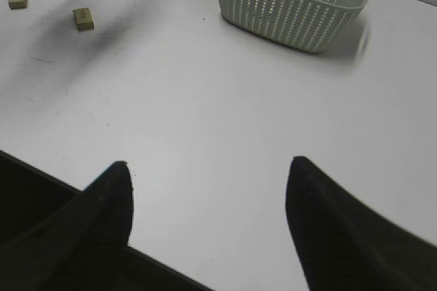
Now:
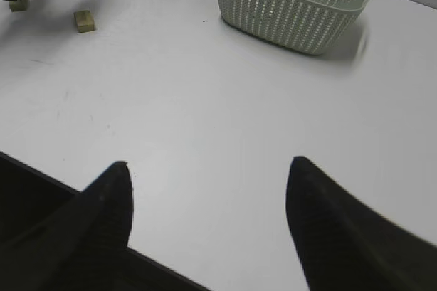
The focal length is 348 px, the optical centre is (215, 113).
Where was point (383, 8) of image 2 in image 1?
[384, 6]
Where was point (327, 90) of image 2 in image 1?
[328, 88]
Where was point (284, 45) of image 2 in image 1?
[284, 43]
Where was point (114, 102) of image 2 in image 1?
[114, 101]
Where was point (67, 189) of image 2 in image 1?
[68, 188]
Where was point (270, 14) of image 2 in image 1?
[270, 12]
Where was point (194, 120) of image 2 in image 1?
[194, 119]
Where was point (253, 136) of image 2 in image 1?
[254, 134]
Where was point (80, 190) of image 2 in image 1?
[81, 189]
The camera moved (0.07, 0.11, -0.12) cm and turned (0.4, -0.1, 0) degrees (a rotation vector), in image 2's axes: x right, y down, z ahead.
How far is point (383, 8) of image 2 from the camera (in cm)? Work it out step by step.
Match in image 1: (384, 6)
Lens distortion: small
With the camera's turn undone = (384, 6) rotated by (-0.4, 0.1, 0) degrees = (384, 9)
Disparity in x = 384 - 383 = 1 px, too small to triangulate
Depth ≈ 59.0 cm
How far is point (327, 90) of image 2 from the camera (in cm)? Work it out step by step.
Match in image 1: (328, 88)
Lens distortion: small
With the camera's turn undone = (328, 88) rotated by (-0.4, 0.1, 0) degrees = (329, 90)
Disparity in x = 329 - 327 = 2 px, too small to triangulate
Depth ≈ 46.3 cm
